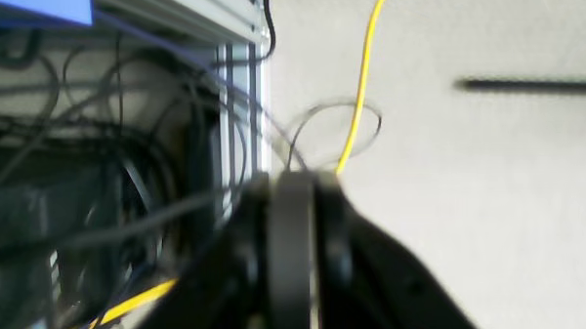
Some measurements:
How far back from the lens is point (400, 141)? I need it in millimeters. No need to be exact.
=> 669 mm.
How far away does point (508, 106) sit from the point where this was shot? I need it in millimeters. No need to be exact.
=> 646 mm.
Tell me the distance from the camera to point (493, 227). I need it in millimeters. No need to be exact.
=> 669 mm.
the depth at point (375, 17)? I need it in millimeters. No need to be exact.
=> 653 mm.
Please report the distance between the lens and point (367, 196). I need it in millimeters. No need to be exact.
=> 685 mm.
What depth would a depth sensor at the camera report for point (329, 138)? I need it in millimeters. No need to be exact.
=> 676 mm.
